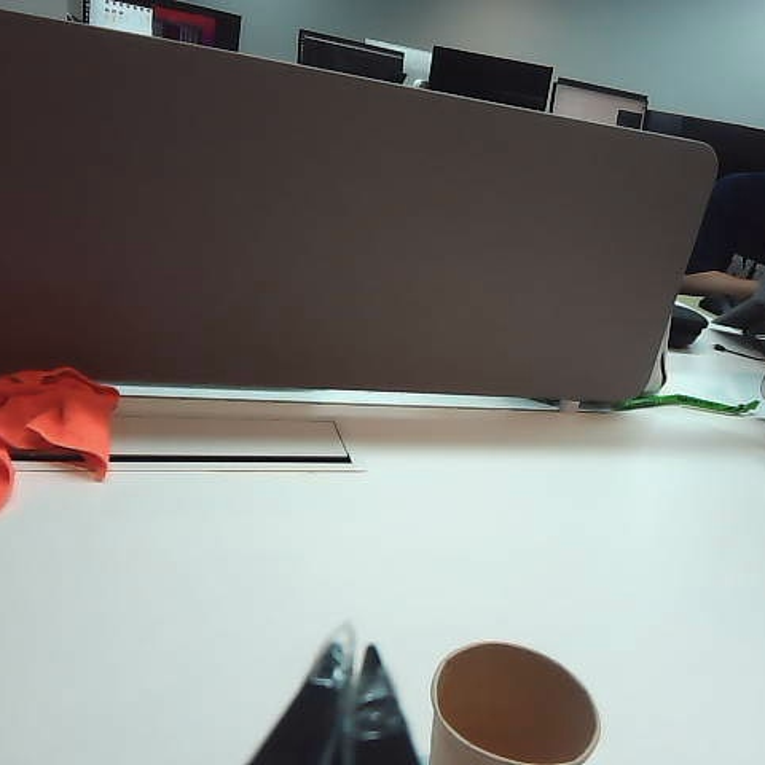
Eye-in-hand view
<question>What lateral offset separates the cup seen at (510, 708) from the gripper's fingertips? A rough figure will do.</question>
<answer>5 centimetres right</answer>
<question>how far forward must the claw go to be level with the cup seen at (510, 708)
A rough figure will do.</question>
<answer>17 centimetres</answer>
